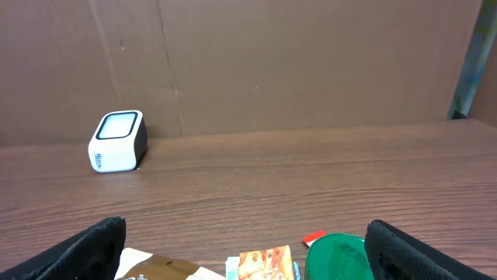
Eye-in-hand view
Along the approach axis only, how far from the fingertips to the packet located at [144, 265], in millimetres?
128 mm
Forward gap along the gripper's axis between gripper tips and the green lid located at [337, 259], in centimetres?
6.8 cm
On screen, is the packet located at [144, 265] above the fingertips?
no
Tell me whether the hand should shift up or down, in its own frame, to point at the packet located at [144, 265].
down
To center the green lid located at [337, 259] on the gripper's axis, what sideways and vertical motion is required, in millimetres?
right: 71 mm / down: 95 mm
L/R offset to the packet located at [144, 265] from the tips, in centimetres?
left: 11.8 cm
